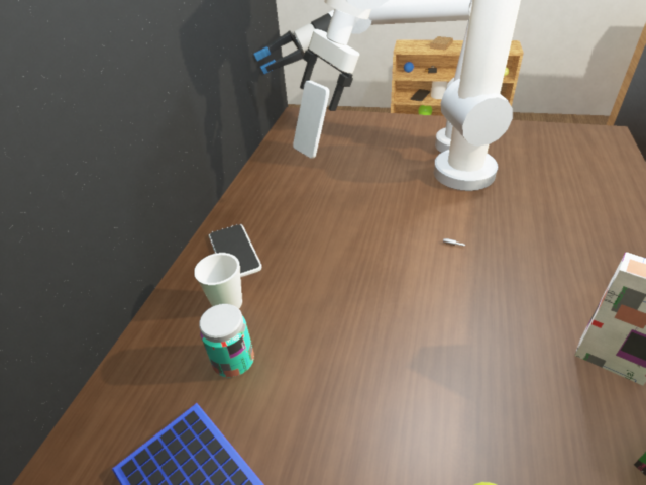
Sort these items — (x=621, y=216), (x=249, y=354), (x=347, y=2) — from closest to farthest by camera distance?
(x=249, y=354), (x=347, y=2), (x=621, y=216)

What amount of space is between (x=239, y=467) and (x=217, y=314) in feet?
0.677

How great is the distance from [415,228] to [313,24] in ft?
1.875

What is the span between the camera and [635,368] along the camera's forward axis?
2.085 feet

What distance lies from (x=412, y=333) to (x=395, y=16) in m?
0.747

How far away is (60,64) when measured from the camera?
0.583m

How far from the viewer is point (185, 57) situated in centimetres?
85.4

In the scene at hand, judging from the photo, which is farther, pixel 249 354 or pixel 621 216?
pixel 621 216

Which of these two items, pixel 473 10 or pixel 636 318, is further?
pixel 473 10

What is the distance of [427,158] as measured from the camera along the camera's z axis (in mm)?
1150

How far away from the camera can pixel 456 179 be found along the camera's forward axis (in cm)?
101.7

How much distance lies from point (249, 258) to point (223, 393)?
291 mm

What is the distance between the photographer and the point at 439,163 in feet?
3.489

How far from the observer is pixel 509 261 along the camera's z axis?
85.2 cm

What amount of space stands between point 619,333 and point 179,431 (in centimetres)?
62.4

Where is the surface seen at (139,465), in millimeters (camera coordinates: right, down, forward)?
(-240, 291, 584)

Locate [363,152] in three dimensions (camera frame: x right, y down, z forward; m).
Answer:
(0.109, -0.241, 1.192)

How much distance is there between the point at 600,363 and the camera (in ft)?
2.190

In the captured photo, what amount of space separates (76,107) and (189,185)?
322 millimetres

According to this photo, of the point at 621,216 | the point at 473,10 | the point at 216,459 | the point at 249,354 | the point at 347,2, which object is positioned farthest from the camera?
the point at 621,216

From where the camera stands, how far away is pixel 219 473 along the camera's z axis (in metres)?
0.571

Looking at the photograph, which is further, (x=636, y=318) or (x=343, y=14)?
(x=343, y=14)

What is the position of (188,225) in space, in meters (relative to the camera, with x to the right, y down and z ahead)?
(-0.284, -0.035, 0.941)
